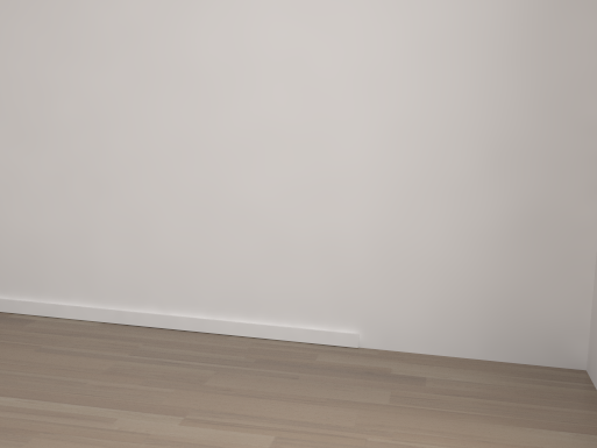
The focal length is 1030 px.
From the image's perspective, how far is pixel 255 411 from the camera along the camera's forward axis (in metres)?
3.60

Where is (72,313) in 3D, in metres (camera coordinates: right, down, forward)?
(-1.05, 0.42, 4.84)

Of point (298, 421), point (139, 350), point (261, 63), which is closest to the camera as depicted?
point (298, 421)

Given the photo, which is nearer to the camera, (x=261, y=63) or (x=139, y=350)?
(x=139, y=350)

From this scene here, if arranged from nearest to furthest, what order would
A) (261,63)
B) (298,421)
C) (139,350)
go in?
(298,421) < (139,350) < (261,63)

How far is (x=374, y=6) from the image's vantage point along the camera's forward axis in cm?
452

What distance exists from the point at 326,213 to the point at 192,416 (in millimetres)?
1423

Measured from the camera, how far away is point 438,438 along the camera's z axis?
3.44 m

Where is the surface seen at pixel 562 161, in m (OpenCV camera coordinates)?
(1.14, -0.27, 4.46)

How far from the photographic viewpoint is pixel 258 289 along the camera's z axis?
472 cm

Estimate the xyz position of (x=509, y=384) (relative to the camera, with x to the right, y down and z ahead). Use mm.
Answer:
(851, 647, 4202)

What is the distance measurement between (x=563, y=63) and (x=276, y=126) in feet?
4.22

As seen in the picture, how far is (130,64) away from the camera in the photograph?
4706mm

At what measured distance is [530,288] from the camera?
179 inches

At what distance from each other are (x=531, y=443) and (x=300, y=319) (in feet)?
4.91

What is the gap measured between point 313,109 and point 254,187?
0.44m

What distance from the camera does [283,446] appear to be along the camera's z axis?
325 cm

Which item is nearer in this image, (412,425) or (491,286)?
(412,425)

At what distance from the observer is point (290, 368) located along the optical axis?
13.9 feet

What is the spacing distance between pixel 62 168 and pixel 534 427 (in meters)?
2.45

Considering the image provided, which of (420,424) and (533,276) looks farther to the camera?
(533,276)

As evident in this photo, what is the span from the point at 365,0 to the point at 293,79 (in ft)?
1.55

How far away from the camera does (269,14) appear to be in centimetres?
459
